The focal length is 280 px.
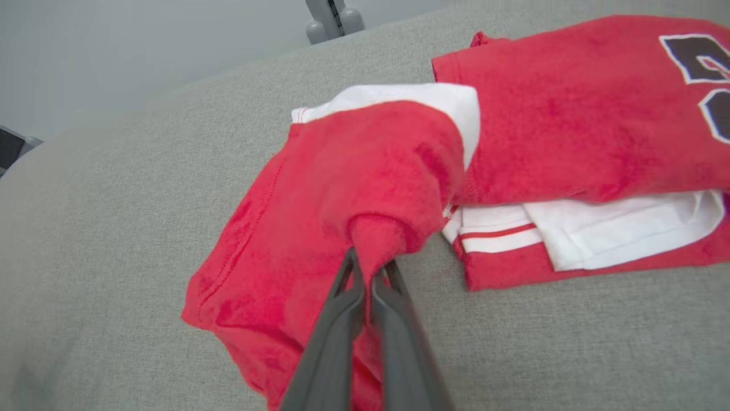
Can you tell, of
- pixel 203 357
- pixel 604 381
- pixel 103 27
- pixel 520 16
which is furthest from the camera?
pixel 103 27

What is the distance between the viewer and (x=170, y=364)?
0.724 feet

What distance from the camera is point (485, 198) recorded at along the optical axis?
160mm

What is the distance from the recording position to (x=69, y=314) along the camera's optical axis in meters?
0.285

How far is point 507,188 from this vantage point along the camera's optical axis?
156 millimetres

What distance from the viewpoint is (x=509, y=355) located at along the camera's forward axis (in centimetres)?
15.7

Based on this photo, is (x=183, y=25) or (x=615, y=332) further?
(x=183, y=25)

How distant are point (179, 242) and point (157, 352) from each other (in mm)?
97

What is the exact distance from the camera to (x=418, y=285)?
0.603ft

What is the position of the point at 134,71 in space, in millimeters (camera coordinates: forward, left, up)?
(614, 520, 352)

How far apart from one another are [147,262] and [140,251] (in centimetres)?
2.1

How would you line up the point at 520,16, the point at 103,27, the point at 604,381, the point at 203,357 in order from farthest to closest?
1. the point at 103,27
2. the point at 520,16
3. the point at 203,357
4. the point at 604,381

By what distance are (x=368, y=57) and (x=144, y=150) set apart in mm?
306

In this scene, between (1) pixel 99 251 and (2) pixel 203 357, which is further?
(1) pixel 99 251

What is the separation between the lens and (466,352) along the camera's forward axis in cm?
16.4

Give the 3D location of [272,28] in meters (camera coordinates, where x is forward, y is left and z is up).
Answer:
(0.536, 0.177, 0.385)

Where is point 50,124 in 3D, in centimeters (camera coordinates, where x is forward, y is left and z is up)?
(73.5, 87.3, 28.5)

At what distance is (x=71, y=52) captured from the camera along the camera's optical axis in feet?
1.845

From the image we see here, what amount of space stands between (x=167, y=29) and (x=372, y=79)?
1.729 ft

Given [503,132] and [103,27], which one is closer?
[503,132]

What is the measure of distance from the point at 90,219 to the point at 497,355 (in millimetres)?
462

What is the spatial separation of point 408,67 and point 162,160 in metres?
0.301

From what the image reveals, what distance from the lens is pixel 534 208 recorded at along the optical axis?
6.43 inches
